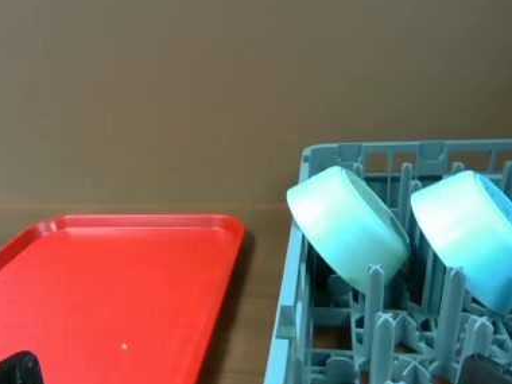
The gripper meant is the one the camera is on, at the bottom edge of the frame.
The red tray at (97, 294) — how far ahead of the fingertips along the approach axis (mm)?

307 millimeters.

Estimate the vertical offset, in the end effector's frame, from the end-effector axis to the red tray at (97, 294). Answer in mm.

Down 194 millimeters.

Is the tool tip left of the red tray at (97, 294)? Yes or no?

No.

